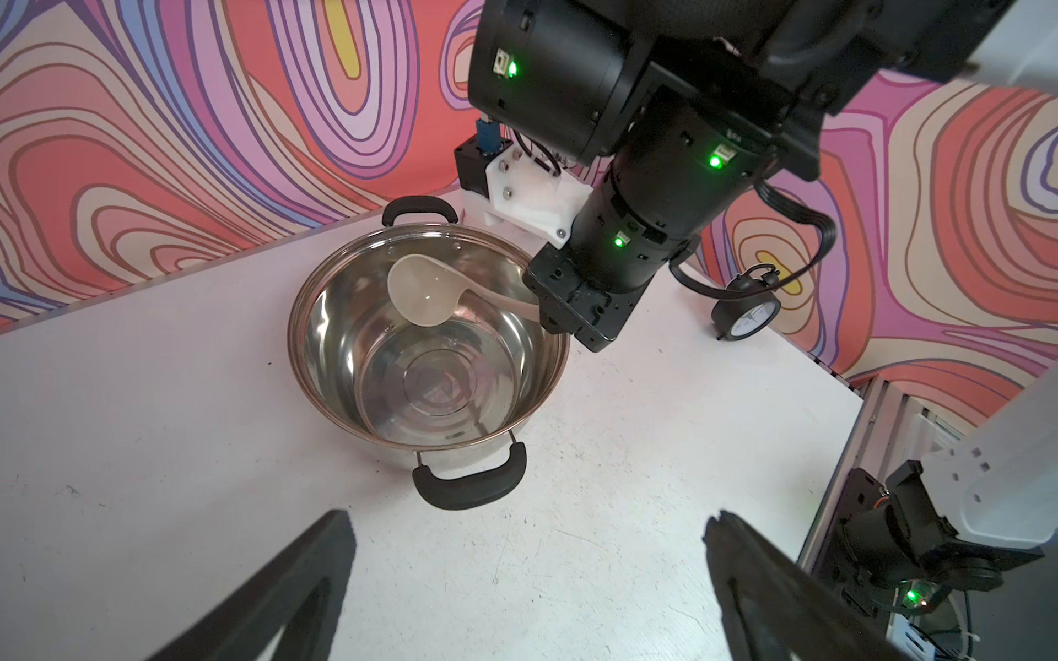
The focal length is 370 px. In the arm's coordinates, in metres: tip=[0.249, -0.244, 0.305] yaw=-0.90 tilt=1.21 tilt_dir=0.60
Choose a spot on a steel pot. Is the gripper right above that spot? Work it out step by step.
Steel pot: at (327, 343)
Where the gripper would land: (467, 634)
Gap right in the image ≈ -0.162 m
Gap up in the image ≈ 0.200 m
Image right, in the arm's axes = (cos(yaw), sin(yaw)) = (cos(-0.90), sin(-0.90)) = (0.622, -0.783)
Image up, in the arm's axes = (-sin(yaw), cos(yaw)) = (0.783, 0.622)
Move = gap right · image right + gap up · image up = -0.162 · (0.622, -0.783) + 0.200 · (0.783, 0.622) = (0.056, 0.251) m
Target = tip + move = (0.249, -0.244) + (0.056, 0.251) = (0.305, 0.007) m
Length of the move = √(0.056² + 0.251²) = 0.257 m
Lined up (within 0.02 m)? 0.257 ≥ 0.02, so no
